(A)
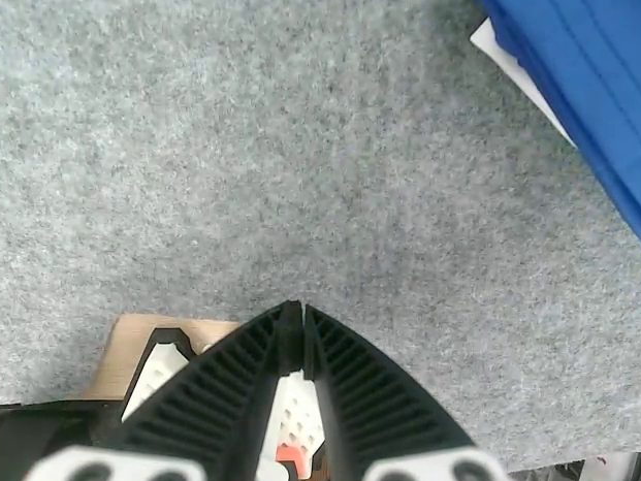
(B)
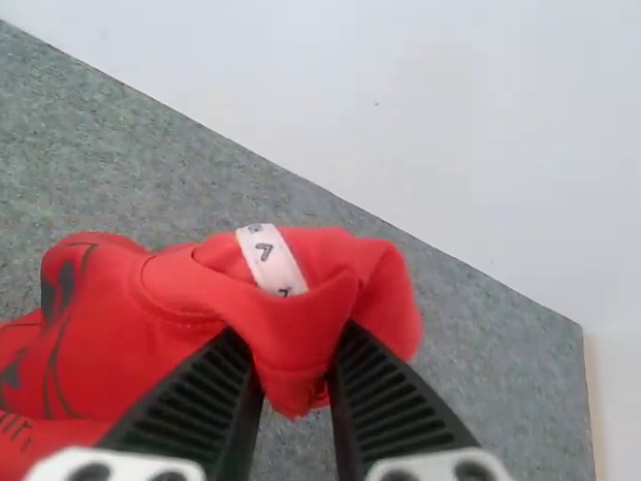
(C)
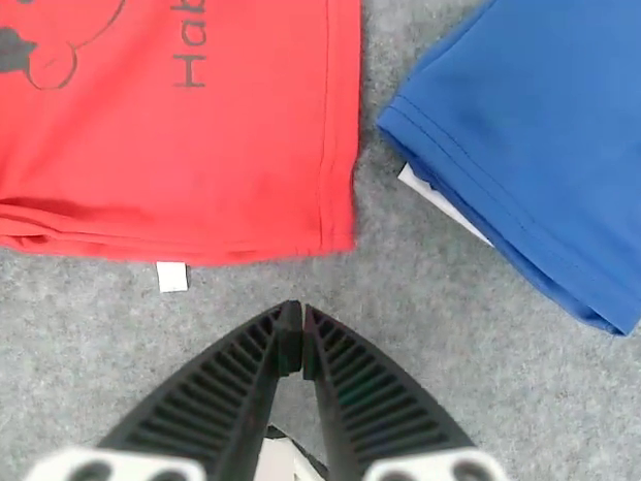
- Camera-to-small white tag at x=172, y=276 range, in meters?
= 0.246
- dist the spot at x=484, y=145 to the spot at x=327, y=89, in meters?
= 0.084
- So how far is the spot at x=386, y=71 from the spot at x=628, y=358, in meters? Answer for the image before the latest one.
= 0.438
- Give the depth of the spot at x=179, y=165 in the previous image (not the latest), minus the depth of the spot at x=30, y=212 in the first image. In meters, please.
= 0.216
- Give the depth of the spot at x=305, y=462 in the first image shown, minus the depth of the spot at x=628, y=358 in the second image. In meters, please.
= -0.286
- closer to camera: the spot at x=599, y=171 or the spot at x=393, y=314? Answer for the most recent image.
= spot at x=599, y=171
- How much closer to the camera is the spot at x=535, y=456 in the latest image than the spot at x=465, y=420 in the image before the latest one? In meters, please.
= 0.174
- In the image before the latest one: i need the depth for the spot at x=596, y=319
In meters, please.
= 0.552
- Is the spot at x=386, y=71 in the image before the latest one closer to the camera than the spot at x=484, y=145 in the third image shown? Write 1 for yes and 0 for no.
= 0
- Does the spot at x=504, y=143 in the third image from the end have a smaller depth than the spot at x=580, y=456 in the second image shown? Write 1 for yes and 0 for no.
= 1
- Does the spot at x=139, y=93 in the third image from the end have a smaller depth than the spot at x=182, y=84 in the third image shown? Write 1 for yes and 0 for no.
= 1
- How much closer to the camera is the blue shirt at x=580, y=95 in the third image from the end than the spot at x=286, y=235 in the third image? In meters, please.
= 0.110
